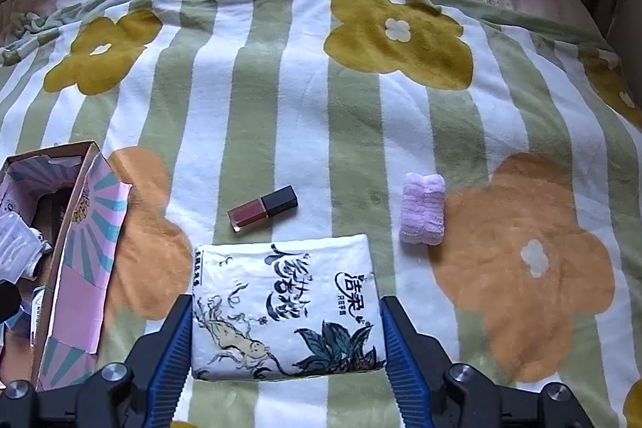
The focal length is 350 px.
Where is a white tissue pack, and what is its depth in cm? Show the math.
Pixel: (285, 310)
Endpoints: (193, 316), (378, 303)
Size in pixels = sqrt((378 - 193)^2 + (316 - 303)^2) = 185 px
True size: about 5.8 cm
Distance = focal length * true size / size in pixels = 350 * 5.8 / 185 = 11.0 cm
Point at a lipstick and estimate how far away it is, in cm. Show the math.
Pixel: (263, 208)
Endpoints: (229, 223), (295, 194)
Size in pixels = sqrt((295 - 229)^2 + (223 - 194)^2) = 72 px
True size: about 8.4 cm
Distance = focal length * true size / size in pixels = 350 * 8.4 / 72 = 40.8 cm
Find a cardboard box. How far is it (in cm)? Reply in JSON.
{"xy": [79, 281], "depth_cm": 33.0}
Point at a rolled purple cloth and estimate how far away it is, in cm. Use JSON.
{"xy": [423, 208], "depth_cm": 36.8}
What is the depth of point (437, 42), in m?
0.48
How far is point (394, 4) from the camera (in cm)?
53.1
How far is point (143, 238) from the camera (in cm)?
41.6
